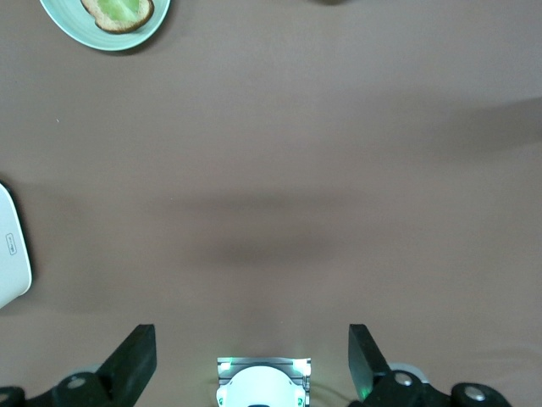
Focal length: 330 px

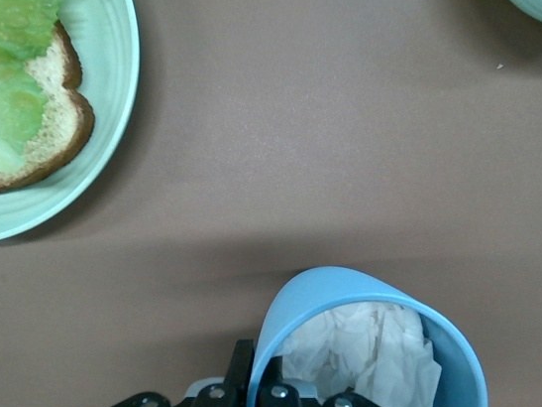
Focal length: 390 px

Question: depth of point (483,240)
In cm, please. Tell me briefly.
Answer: The camera is 22.1 centimeters from point (483,240).

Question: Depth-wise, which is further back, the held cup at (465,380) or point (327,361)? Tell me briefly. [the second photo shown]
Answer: I think point (327,361).

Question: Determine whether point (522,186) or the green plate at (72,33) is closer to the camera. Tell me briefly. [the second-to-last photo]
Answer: The green plate at (72,33) sits closer.

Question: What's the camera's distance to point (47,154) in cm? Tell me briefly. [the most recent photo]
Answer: Close to 20.6 centimeters.

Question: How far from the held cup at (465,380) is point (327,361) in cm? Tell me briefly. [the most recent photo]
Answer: Best guess: 5.1 centimeters.

